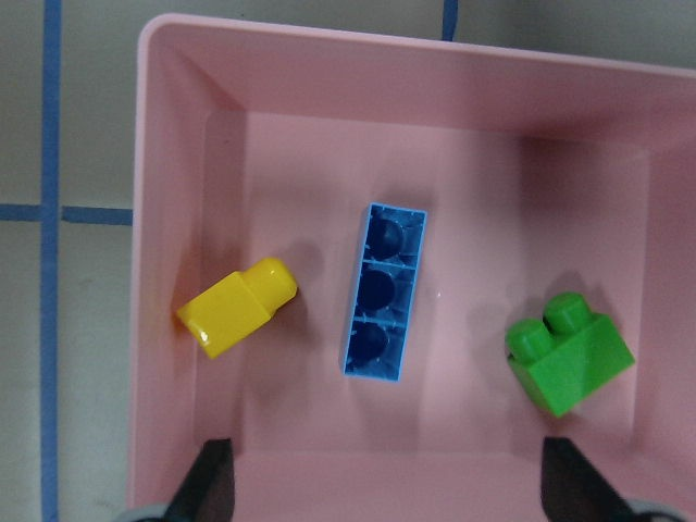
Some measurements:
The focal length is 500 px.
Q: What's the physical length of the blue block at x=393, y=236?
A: Around 9.5 cm, longest side.
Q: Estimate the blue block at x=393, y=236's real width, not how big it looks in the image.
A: The blue block at x=393, y=236: about 3.4 cm.
